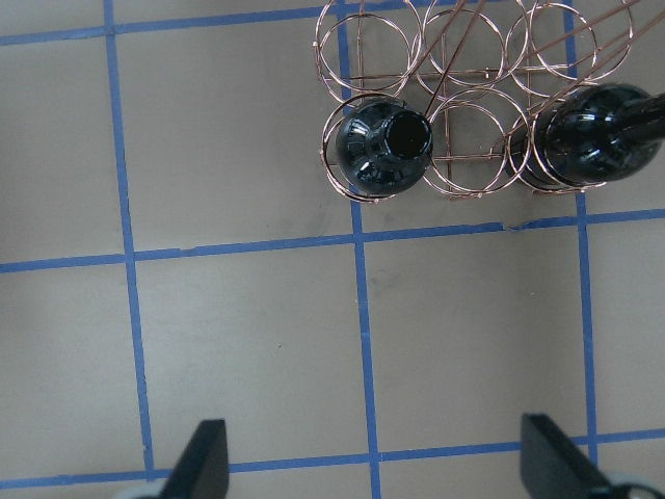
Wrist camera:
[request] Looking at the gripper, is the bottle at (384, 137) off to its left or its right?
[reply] right
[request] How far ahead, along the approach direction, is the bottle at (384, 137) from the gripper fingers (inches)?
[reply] around 4.3in
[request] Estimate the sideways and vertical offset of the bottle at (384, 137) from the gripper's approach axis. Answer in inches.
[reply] right: 0.6in, up: 4.2in
